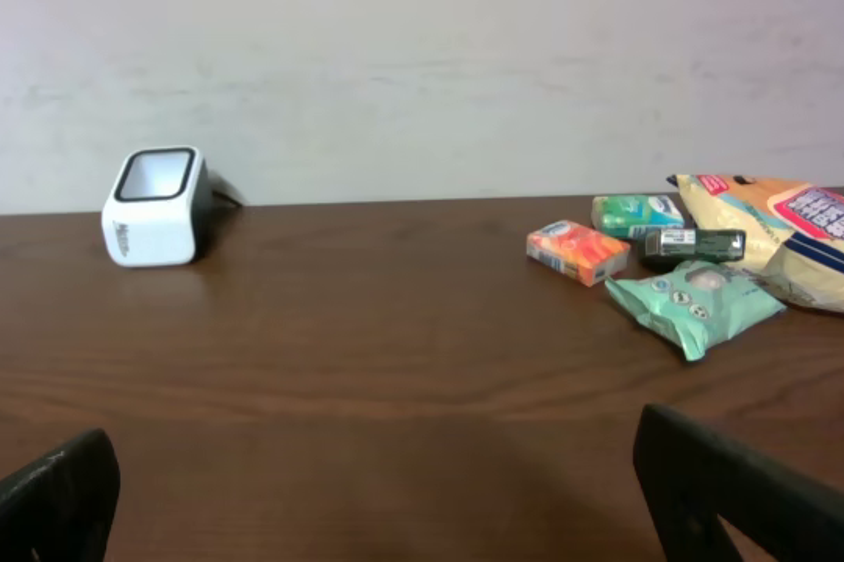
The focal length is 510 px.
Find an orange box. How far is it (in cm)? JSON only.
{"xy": [580, 252], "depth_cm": 42.7}
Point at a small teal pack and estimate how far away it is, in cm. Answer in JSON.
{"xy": [629, 216], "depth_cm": 47.3}
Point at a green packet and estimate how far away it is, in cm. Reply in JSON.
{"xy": [699, 303], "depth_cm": 35.3}
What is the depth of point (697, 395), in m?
0.324
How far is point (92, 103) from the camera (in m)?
0.572
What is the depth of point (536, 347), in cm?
37.4
